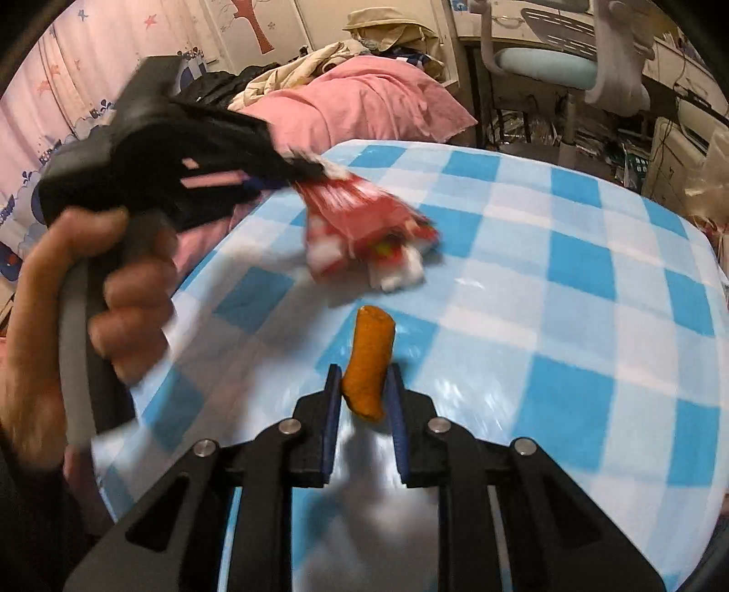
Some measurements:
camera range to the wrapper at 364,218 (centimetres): 17.8
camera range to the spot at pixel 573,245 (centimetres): 17.1
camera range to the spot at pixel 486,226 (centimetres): 20.4
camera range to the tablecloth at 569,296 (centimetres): 14.9
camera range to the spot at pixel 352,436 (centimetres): 13.5
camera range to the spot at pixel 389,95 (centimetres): 46.3
